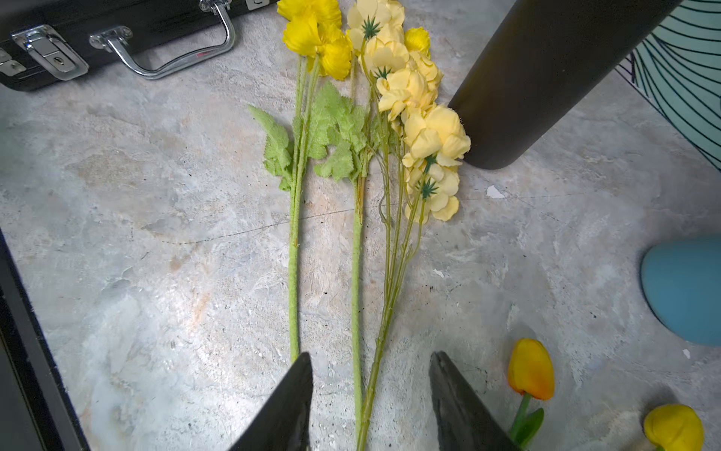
Operator: If the bright yellow stems seen at (320, 42) were pulled directly toward the black vase seen at (547, 77), would it move to the left or right in the image?
Robot: right
Operator: Nudging the black vase seen at (547, 77) so it sits nearer the image's vertical centre line means moving it which way, left or right?
Robot: left
